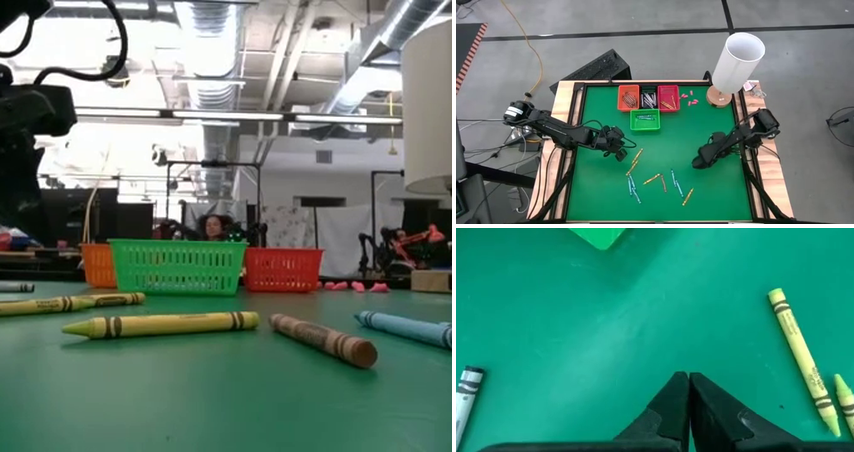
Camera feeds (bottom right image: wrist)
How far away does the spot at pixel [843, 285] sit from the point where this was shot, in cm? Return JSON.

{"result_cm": 18.9}

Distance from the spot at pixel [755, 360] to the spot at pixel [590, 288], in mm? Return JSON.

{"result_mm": 112}

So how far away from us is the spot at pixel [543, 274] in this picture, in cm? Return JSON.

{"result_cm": 17.2}

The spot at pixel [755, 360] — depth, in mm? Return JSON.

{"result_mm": 173}

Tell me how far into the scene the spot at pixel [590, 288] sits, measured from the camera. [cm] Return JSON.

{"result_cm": 17.3}

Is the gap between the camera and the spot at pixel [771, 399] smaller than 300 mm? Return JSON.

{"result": true}

